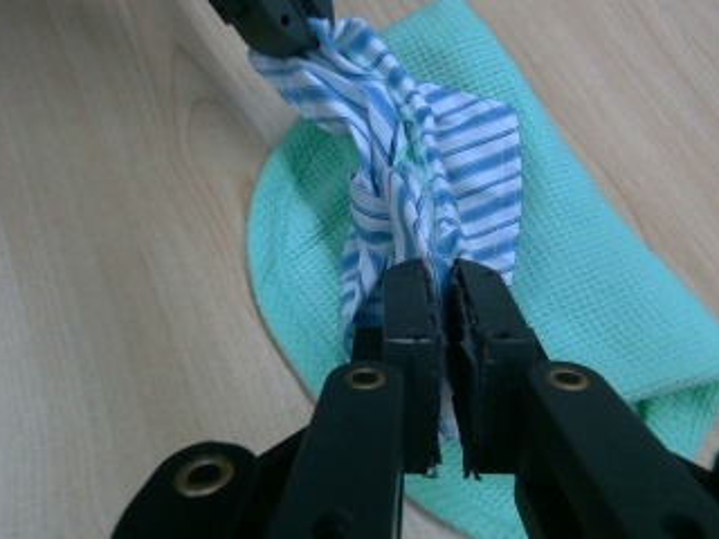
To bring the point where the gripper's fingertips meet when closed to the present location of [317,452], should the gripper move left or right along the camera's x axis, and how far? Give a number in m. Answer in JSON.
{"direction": "left", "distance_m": 0.022}

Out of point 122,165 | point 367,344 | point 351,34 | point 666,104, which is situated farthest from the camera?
point 666,104

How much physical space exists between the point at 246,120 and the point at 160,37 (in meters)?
0.056

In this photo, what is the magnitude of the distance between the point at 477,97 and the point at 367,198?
0.249ft

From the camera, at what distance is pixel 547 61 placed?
21.9cm

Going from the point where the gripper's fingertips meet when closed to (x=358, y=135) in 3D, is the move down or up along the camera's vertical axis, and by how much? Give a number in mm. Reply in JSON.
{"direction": "up", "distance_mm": 40}

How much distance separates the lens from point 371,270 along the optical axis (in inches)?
5.05

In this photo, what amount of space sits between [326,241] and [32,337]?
0.093 m

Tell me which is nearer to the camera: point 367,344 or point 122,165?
point 367,344

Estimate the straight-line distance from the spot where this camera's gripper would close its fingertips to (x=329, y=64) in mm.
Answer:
69

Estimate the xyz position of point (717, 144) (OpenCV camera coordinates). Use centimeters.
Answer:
(16.1, -5.6, 20.6)

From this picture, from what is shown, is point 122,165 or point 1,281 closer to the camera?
point 1,281

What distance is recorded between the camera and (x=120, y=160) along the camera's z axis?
0.593 feet

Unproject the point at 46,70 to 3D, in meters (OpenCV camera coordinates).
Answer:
(-0.119, -0.076, 0.195)

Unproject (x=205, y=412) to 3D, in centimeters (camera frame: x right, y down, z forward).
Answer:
(-4.5, 4.2, 14.7)

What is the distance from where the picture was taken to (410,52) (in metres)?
0.176

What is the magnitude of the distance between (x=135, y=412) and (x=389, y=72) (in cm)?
12.1

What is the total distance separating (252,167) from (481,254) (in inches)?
3.55

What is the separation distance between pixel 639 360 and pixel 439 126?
0.099m

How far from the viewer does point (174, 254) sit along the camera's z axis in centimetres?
16.7

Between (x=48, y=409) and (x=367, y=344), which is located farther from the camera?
(x=48, y=409)

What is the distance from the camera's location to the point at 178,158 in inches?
7.21

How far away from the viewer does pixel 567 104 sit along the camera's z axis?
0.209 meters

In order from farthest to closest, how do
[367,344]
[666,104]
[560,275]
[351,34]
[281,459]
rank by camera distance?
1. [666,104]
2. [560,275]
3. [351,34]
4. [367,344]
5. [281,459]

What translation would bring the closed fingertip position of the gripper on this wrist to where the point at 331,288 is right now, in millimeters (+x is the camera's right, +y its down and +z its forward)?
(-26, -2, 51)

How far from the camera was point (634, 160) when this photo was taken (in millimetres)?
199

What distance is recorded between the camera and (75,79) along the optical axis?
194 mm
